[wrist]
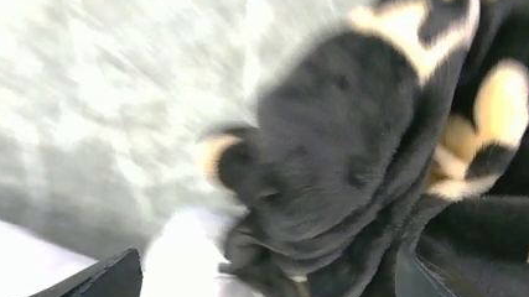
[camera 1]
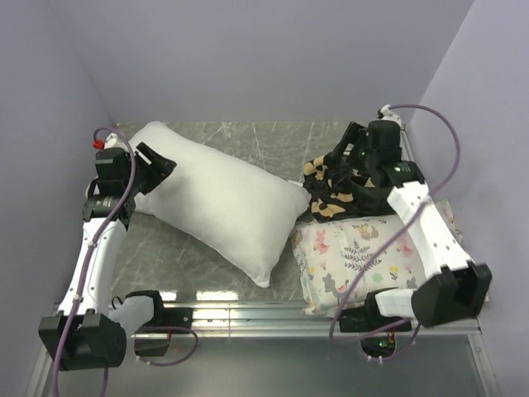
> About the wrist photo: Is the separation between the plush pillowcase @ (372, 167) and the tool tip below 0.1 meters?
Yep
